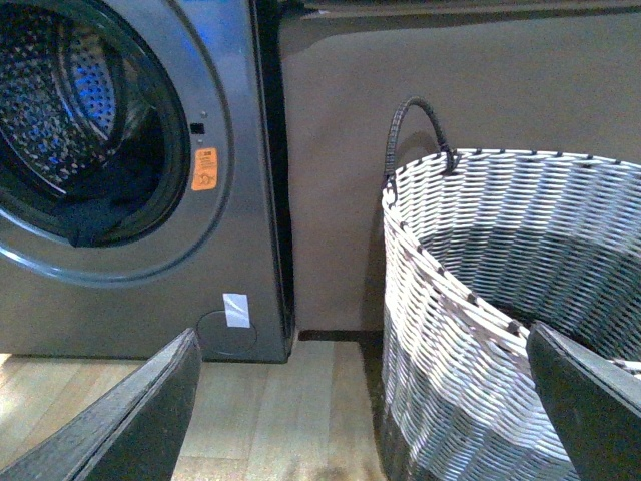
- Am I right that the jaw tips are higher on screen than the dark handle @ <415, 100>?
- No.
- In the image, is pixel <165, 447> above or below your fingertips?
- Below.
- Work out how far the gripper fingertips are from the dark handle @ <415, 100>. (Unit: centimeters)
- 43.5 cm.
